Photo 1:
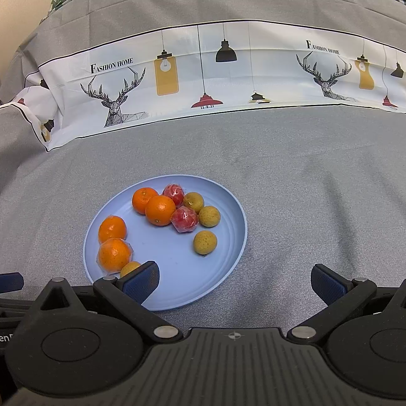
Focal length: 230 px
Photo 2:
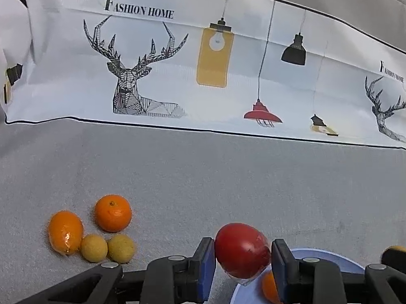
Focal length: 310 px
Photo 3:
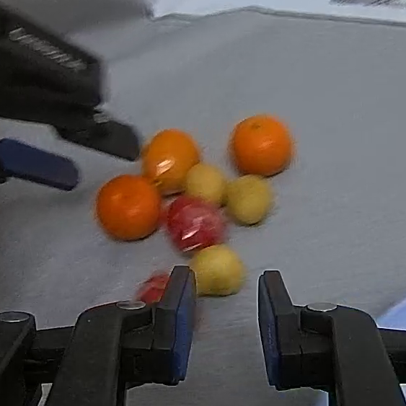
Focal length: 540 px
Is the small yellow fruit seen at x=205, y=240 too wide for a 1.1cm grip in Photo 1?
yes

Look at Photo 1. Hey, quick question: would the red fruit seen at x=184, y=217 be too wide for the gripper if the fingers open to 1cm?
yes

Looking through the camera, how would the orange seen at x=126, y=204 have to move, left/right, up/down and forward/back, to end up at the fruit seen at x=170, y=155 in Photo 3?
2.2cm to the right / 2.7cm up / 2.3cm forward

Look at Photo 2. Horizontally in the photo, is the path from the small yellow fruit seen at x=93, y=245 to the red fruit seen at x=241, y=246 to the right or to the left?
right

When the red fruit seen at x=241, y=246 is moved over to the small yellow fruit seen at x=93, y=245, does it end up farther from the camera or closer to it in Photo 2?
farther

